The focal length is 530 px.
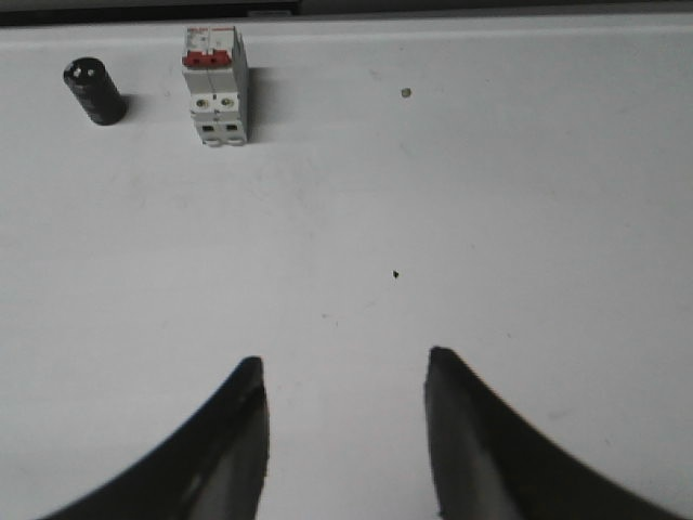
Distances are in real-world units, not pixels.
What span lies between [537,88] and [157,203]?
0.32 metres

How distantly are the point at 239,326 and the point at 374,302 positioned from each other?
92 mm

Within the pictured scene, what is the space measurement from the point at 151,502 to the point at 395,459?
28.0 centimetres

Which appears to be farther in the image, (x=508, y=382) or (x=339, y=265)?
(x=339, y=265)

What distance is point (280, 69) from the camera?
17.97 inches

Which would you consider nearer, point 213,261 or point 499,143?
point 213,261

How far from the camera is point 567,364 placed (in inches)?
13.74

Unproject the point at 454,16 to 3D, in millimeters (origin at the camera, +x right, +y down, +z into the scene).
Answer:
(100, -208, 484)

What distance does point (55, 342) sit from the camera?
35.3 centimetres

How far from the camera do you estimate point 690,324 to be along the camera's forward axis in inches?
14.25

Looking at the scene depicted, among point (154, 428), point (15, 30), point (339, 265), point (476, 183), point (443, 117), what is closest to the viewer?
point (154, 428)

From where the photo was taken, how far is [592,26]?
48.1 centimetres

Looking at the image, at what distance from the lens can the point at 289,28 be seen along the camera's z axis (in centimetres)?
47.6

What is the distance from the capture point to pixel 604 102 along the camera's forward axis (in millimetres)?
445

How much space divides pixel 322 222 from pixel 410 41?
19.6cm

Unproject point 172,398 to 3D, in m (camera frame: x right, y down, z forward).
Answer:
(-0.107, 0.095, 0.338)

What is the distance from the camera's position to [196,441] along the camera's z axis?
0.261 feet

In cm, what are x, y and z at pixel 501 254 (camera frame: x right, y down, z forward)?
(11.4, 0.5, 38.2)

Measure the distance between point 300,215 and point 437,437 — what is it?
30.5 cm

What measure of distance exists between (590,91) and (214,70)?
30.6 centimetres

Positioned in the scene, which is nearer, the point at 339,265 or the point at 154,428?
the point at 154,428

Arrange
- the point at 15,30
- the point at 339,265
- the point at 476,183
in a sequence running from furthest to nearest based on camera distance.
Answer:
1. the point at 15,30
2. the point at 476,183
3. the point at 339,265

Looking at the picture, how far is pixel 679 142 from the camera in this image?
42.9 centimetres
